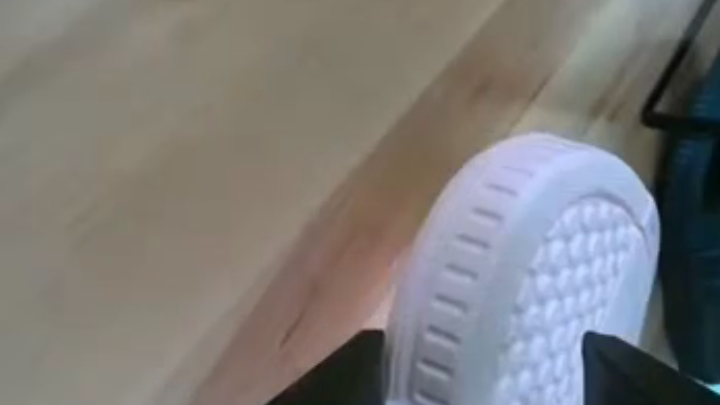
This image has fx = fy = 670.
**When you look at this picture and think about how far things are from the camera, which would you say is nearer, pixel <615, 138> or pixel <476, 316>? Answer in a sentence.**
Pixel <476, 316> is nearer the lens.

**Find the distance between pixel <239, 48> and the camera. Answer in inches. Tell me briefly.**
Somewhere near 6.2 inches.

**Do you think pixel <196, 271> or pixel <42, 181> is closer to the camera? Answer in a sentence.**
It looks like pixel <42, 181> is nearer.

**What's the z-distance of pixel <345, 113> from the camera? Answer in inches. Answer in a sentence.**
I'd estimate 7.3 inches.

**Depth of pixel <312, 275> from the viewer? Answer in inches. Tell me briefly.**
Around 7.5 inches.

